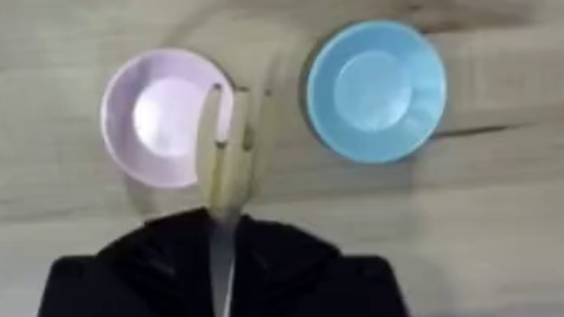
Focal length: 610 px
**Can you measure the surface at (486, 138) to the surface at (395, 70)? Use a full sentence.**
The segment joining the surface at (486, 138) and the surface at (395, 70) has a length of 70 mm.

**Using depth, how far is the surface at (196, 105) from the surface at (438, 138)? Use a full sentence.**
The direct distance between the surface at (196, 105) and the surface at (438, 138) works out to 144 mm.

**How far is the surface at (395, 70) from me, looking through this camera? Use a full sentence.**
From the look of it, the surface at (395, 70) is 356 mm from the camera.

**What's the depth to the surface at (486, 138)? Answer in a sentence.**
The distance from the camera to the surface at (486, 138) comes out to 374 mm.

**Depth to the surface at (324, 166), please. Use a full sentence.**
In camera coordinates, the surface at (324, 166) has a depth of 366 mm.

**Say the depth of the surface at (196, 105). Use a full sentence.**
The z-distance from the camera to the surface at (196, 105) is 347 mm.

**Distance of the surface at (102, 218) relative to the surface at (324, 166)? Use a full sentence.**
As the crow flies, the surface at (324, 166) to the surface at (102, 218) is 137 mm.

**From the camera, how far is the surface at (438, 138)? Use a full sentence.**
The image puts the surface at (438, 138) at a depth of 371 mm.

